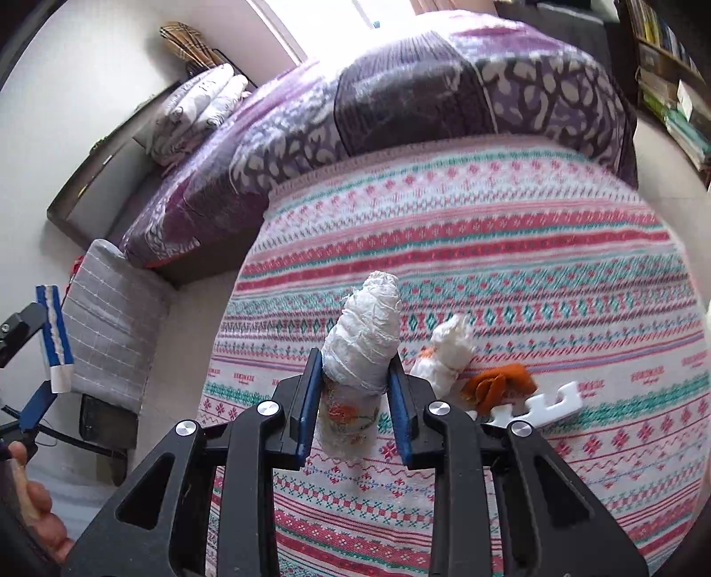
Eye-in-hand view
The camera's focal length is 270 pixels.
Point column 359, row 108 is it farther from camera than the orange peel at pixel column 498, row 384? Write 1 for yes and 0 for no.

1

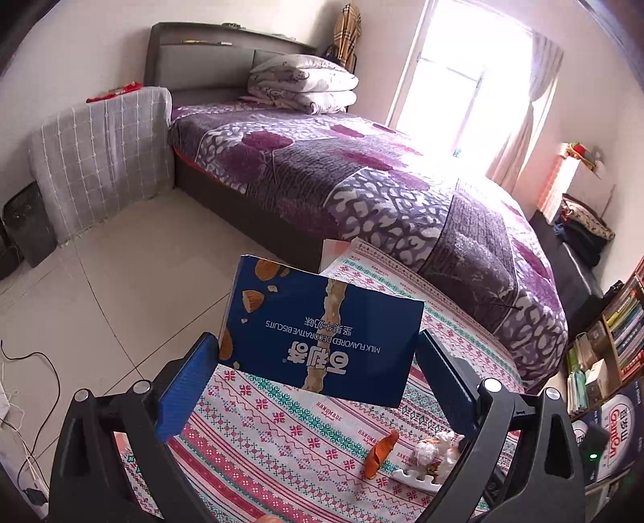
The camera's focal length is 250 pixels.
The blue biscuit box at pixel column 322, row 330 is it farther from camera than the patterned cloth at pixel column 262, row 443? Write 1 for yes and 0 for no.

0

